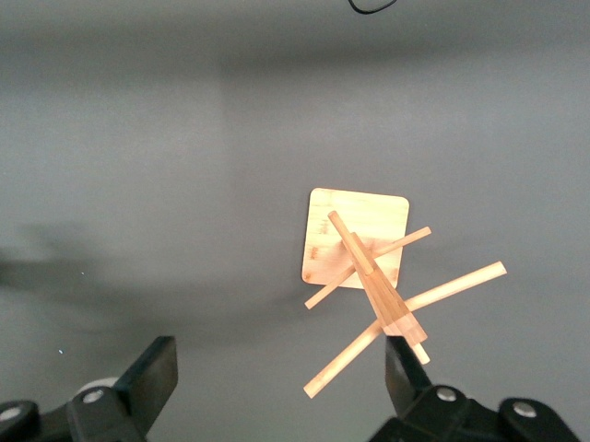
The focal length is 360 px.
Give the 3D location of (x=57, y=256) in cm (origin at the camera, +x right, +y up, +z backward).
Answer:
(-41.8, -5.9, -61.6)

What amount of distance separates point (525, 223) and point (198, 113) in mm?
568

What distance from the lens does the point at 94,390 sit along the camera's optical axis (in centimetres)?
10.8

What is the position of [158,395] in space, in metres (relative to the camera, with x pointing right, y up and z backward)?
(-0.052, -0.065, -0.132)

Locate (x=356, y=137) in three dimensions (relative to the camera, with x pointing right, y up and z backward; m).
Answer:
(0.095, 0.137, -0.575)

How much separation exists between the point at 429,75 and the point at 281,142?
10.05 inches

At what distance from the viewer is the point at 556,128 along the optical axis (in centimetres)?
56.6

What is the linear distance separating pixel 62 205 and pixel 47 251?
0.088m

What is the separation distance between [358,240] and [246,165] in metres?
0.218

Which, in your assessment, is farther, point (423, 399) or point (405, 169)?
point (405, 169)

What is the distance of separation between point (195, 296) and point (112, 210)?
20.3 centimetres

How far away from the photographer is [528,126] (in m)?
0.566

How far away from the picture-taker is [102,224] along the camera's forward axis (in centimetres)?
60.6

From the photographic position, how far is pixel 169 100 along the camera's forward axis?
0.573m

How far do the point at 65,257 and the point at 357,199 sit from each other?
511 mm

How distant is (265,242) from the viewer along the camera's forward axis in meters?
0.604

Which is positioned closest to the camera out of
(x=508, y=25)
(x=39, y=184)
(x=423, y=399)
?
(x=423, y=399)

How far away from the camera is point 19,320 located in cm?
63.5

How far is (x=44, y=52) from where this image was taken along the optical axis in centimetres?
56.6

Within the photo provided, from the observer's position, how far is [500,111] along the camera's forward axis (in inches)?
22.20

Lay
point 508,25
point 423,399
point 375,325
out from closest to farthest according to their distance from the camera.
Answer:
point 423,399 < point 375,325 < point 508,25

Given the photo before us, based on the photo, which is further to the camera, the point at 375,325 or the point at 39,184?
the point at 39,184
